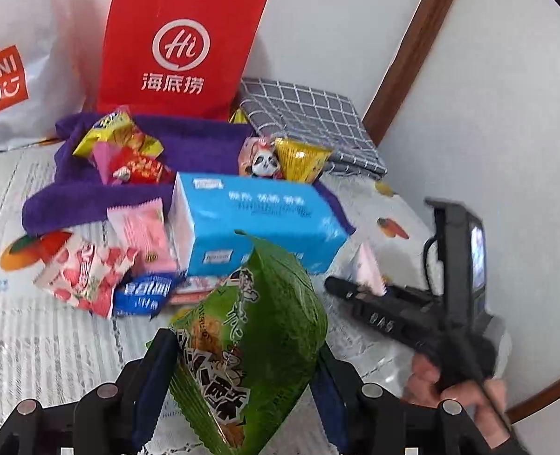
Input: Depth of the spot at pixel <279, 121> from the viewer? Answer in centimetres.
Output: About 48.3 centimetres from the camera.
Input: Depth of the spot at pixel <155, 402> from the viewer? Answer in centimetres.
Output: About 7.4 centimetres from the camera.
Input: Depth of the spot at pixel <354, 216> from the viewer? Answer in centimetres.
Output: About 44.6 centimetres from the camera.
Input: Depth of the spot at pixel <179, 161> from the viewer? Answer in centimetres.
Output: About 37.0 centimetres from the camera.
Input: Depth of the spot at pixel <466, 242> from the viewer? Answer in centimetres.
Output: About 16.5 centimetres from the camera.
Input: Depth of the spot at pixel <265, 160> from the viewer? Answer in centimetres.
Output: About 36.2 centimetres from the camera.
